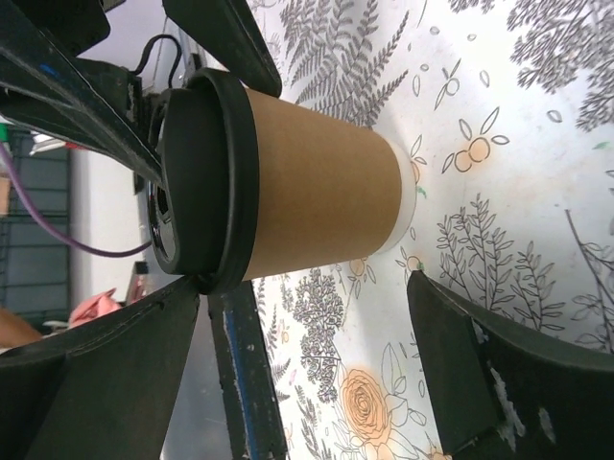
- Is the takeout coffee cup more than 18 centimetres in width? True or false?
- false
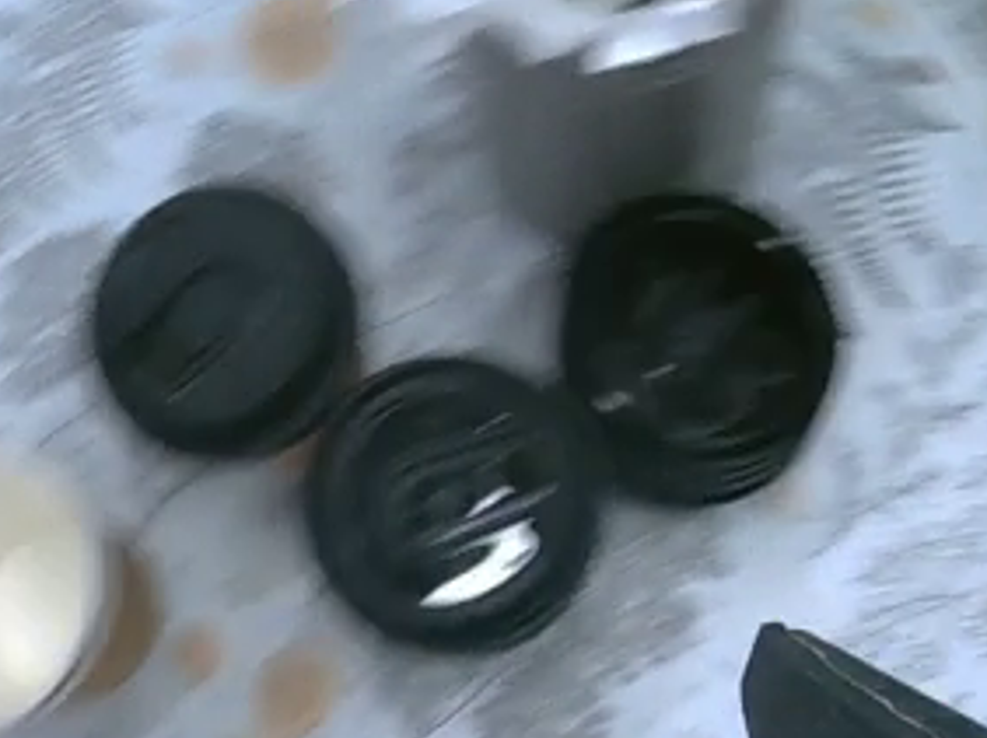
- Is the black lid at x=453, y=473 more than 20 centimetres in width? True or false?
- false
